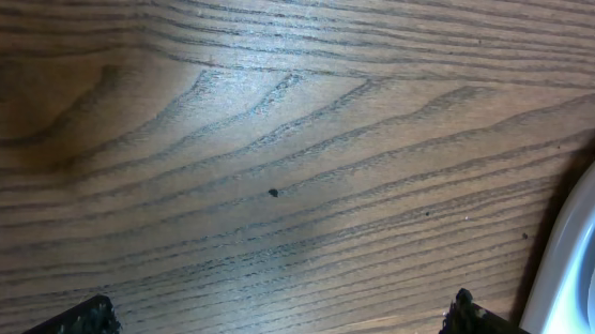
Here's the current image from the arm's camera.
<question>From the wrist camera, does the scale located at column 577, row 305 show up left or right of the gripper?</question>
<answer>right</answer>
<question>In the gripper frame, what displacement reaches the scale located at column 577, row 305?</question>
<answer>right by 16.5 cm, down by 7.0 cm, forward by 7.7 cm</answer>
